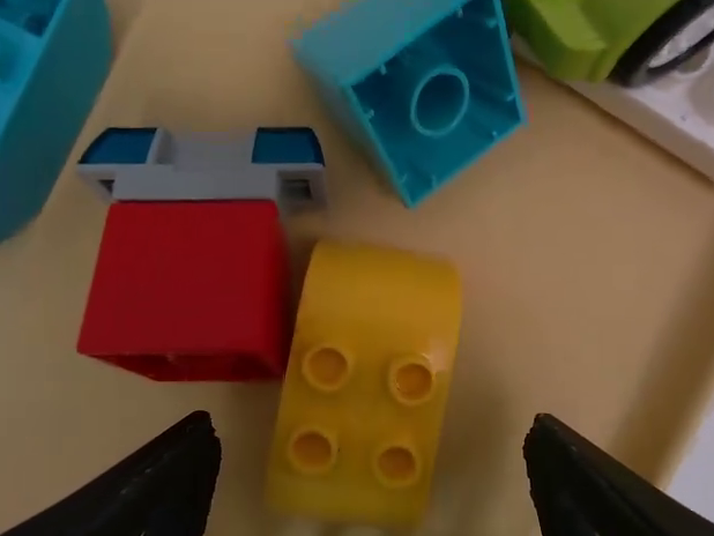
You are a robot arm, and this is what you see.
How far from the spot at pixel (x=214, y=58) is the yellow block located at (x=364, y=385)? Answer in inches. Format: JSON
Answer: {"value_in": 3.3}
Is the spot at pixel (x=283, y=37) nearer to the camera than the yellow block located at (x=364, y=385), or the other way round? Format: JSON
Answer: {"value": "yellow block located at (x=364, y=385)"}
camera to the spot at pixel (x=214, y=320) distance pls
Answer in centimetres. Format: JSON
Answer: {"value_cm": 8.0}
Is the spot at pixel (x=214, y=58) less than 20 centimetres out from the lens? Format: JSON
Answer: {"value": true}
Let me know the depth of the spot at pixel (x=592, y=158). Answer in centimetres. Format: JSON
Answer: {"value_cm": 10.7}
